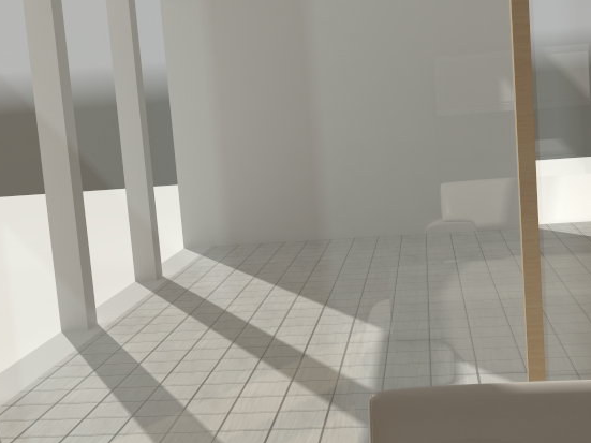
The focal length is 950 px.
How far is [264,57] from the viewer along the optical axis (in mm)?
2890

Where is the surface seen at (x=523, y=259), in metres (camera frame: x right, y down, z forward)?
(0.68, 0.11, 2.84)

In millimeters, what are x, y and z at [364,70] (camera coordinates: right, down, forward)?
(206, -453, 2857)

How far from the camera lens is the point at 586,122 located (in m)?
2.77

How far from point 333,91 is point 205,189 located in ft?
1.64

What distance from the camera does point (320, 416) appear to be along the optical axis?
303 centimetres

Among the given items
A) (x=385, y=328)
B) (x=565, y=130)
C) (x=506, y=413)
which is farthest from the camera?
(x=385, y=328)

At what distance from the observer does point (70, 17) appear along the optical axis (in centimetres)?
295

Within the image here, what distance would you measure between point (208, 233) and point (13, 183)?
2.14ft

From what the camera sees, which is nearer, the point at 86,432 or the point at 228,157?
the point at 228,157

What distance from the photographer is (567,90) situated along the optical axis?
2764 millimetres

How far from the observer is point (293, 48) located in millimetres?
2875

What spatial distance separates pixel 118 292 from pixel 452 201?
110cm

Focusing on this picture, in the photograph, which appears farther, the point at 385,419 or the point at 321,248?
the point at 321,248

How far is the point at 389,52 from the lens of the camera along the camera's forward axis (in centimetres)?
284

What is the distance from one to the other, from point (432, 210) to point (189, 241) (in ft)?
2.51

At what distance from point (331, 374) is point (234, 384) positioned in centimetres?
32

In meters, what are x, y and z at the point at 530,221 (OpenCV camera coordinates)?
(0.70, 0.00, 2.83)

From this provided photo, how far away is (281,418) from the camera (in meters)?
3.04

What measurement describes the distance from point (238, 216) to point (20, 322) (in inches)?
32.0

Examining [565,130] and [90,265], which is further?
[90,265]

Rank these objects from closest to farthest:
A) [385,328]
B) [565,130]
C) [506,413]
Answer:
[506,413], [565,130], [385,328]

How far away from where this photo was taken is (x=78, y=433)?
314cm
